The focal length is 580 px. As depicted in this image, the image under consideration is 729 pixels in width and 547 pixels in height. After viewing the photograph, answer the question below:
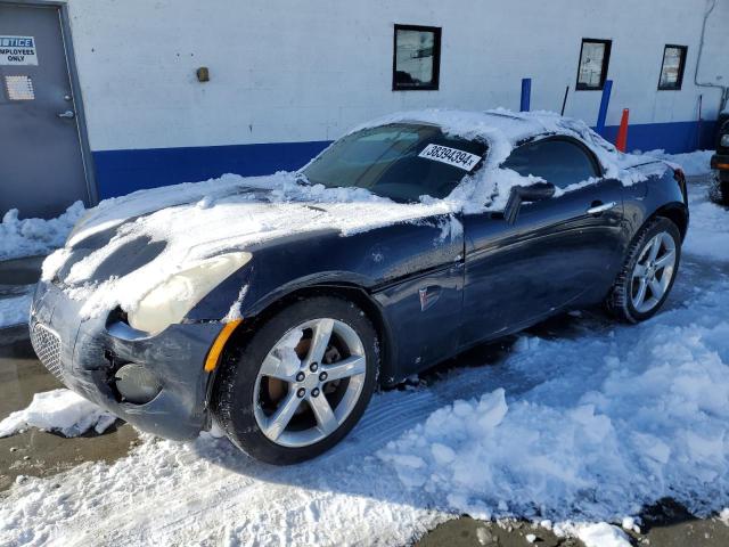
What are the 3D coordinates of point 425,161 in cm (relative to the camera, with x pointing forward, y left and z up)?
(329, -35, 64)

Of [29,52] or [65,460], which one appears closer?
[65,460]

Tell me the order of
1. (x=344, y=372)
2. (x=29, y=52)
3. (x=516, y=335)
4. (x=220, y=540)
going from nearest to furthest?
1. (x=220, y=540)
2. (x=344, y=372)
3. (x=516, y=335)
4. (x=29, y=52)

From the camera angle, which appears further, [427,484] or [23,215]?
[23,215]

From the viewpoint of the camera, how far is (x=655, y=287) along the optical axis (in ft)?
13.5

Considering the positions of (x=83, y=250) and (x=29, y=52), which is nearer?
(x=83, y=250)

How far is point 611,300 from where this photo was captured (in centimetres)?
390

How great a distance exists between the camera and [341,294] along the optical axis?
246 cm

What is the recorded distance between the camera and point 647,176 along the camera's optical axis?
3.94 metres

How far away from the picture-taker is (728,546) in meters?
2.16

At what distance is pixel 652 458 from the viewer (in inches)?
99.6

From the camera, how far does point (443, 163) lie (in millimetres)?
3234

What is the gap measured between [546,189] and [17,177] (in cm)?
563

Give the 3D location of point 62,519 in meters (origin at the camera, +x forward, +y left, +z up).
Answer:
(2.18, 1.14, -0.93)

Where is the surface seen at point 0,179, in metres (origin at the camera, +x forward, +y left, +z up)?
(6.11, 3.85, 0.99)

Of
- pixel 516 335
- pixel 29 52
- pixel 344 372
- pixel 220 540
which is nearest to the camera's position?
pixel 220 540

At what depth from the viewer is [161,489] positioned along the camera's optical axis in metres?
2.34

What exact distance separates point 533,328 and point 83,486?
2804 millimetres

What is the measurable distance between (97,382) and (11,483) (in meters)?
0.60

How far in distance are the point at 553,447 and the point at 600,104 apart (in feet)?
32.6

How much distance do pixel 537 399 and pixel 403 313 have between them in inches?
35.9

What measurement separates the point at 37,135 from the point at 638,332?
6.09 m

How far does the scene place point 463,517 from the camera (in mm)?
2232
